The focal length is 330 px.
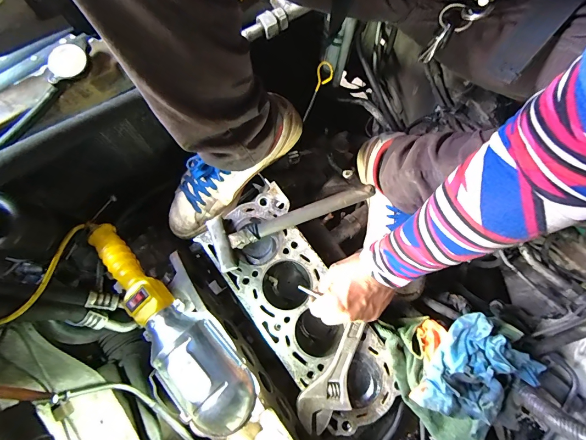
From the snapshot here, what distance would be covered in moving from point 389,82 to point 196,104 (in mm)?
508

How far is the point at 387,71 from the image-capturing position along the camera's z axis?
69.0 centimetres

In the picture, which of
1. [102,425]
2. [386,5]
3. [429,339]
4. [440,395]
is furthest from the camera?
[102,425]

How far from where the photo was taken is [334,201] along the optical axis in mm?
511

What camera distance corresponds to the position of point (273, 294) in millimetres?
599

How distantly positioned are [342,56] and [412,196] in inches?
11.61

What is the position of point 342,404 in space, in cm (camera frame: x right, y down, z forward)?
(6.9, 25.9, 46.9)

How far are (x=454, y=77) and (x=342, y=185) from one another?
24.5 cm

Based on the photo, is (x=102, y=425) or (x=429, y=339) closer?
(x=429, y=339)

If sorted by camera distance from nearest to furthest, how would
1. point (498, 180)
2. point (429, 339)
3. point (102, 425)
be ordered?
point (498, 180)
point (429, 339)
point (102, 425)

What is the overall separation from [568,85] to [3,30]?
54.3cm

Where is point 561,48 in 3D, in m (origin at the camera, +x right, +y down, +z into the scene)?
(0.224, -0.144, 0.280)

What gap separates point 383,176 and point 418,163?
6.7 centimetres

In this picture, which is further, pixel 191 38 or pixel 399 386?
pixel 399 386

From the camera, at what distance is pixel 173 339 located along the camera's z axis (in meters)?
0.38

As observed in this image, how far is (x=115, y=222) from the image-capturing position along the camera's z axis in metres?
0.56

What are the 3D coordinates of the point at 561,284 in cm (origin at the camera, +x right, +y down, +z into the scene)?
(41.4, 10.0, 51.7)

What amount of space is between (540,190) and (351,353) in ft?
1.13

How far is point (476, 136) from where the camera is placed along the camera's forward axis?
15.91 inches

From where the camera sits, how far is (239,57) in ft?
1.08

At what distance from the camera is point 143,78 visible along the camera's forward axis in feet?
0.93

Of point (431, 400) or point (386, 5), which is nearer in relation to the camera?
point (386, 5)

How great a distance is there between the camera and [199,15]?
0.25 meters
